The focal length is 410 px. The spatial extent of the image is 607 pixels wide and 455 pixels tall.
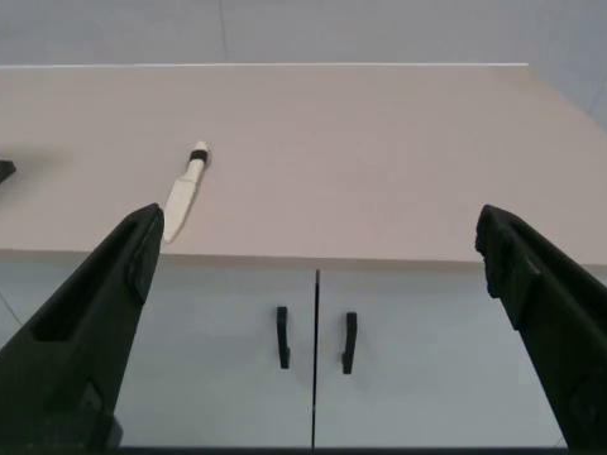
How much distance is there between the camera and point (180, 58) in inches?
34.89

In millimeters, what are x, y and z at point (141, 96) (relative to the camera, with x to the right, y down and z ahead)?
(-287, -231, 720)

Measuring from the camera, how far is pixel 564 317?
8.6cm

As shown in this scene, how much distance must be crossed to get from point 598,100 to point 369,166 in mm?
720

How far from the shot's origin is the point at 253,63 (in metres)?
0.892

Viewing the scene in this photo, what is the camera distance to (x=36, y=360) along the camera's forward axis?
7.0 centimetres

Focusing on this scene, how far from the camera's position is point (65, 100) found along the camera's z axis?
0.707m

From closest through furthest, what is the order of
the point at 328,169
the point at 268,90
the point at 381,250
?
the point at 381,250
the point at 328,169
the point at 268,90

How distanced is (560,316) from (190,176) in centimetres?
47.7

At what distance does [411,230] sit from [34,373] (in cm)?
42.4

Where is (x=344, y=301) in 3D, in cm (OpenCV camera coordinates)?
(4.8, 8.7, 48.9)

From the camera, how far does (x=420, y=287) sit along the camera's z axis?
469 mm

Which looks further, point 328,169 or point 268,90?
point 268,90

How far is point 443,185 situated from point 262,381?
0.391m

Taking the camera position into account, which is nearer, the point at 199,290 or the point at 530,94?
the point at 199,290

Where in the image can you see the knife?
[185,191]

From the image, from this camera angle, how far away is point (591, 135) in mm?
635

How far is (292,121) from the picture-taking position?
0.648 meters
